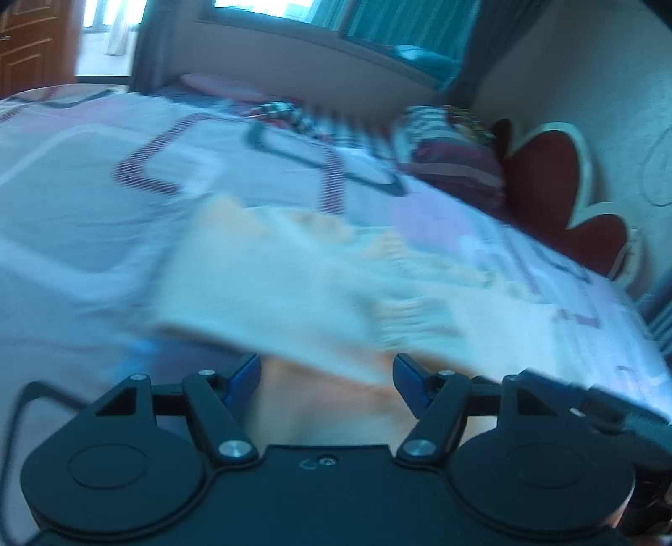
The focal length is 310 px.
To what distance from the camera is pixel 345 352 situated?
7.91 inches

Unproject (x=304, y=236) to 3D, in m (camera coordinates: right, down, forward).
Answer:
(-0.022, -0.043, 0.277)

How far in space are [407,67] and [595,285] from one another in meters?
1.650

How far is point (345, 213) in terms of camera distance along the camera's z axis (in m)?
0.343

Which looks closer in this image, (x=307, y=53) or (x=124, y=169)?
(x=124, y=169)

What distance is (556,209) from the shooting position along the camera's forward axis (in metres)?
1.114

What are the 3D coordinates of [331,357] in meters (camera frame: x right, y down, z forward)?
(0.002, 0.046, 0.195)

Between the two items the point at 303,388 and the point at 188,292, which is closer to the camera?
the point at 303,388

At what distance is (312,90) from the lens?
1621 millimetres

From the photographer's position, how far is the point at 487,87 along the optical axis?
1.506 m

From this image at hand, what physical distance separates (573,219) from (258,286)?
1.376m

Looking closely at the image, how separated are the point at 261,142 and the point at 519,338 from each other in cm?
41.1

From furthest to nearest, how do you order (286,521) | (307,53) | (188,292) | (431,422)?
(307,53) → (188,292) → (431,422) → (286,521)

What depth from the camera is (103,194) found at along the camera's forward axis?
0.227 meters

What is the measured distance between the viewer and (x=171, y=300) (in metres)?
0.187

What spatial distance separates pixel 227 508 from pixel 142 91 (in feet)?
6.963

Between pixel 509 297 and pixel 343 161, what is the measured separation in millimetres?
301

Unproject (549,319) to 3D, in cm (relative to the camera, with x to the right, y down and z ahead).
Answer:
(29.7, 4.7, 34.4)

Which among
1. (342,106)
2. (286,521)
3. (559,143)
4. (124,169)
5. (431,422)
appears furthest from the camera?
(342,106)

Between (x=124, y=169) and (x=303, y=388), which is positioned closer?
(x=303, y=388)

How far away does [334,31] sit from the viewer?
1.398m

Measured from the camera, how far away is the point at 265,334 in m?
0.192

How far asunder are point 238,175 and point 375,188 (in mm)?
189
